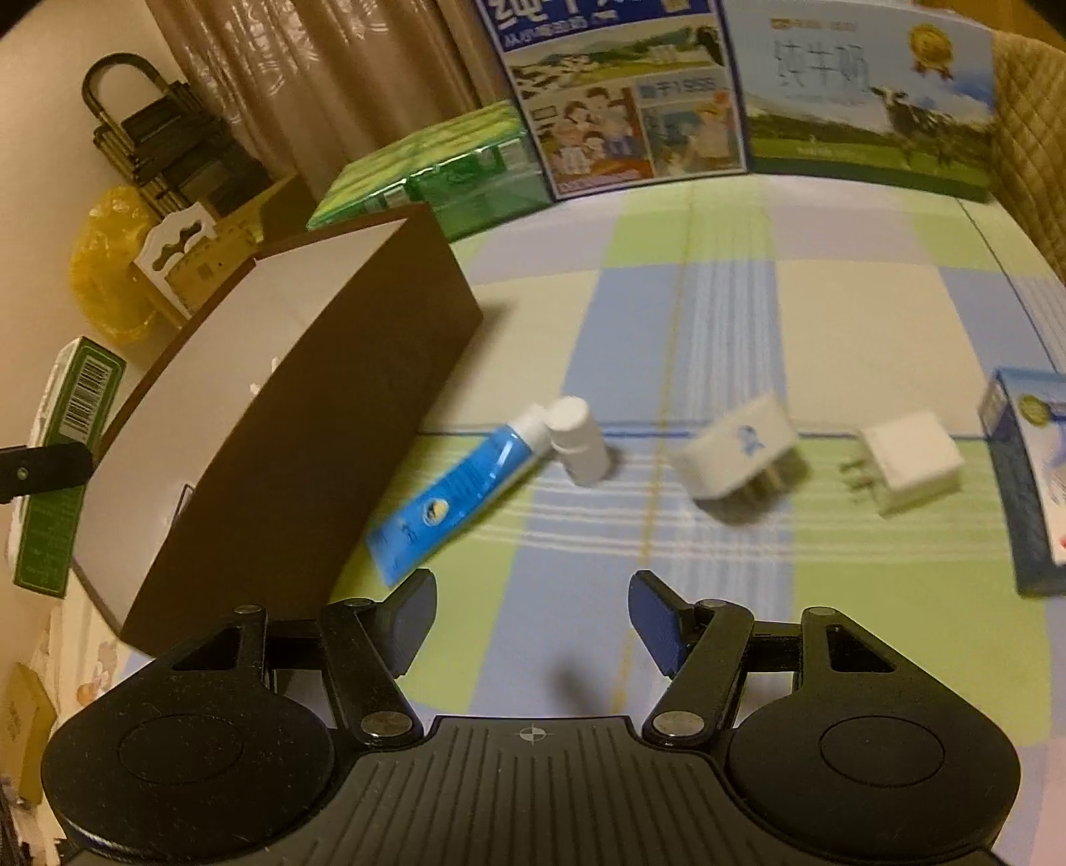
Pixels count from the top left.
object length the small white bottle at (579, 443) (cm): 5.1
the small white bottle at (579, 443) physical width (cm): 2.6
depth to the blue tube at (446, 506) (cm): 29.4
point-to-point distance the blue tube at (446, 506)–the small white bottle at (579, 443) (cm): 9.2
